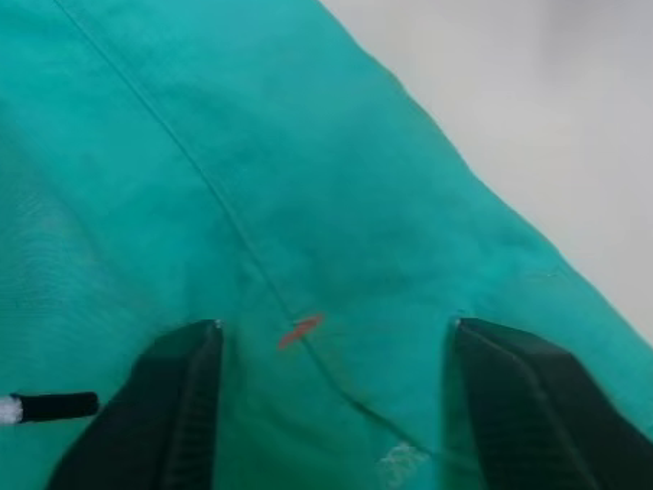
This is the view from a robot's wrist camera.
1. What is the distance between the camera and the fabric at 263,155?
0.112 metres
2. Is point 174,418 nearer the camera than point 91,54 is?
yes
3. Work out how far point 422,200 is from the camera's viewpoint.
0.113 metres
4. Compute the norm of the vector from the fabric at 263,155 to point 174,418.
0.059 metres
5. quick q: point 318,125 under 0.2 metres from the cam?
yes
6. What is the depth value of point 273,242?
0.106 metres
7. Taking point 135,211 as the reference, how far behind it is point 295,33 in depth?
0.030 metres
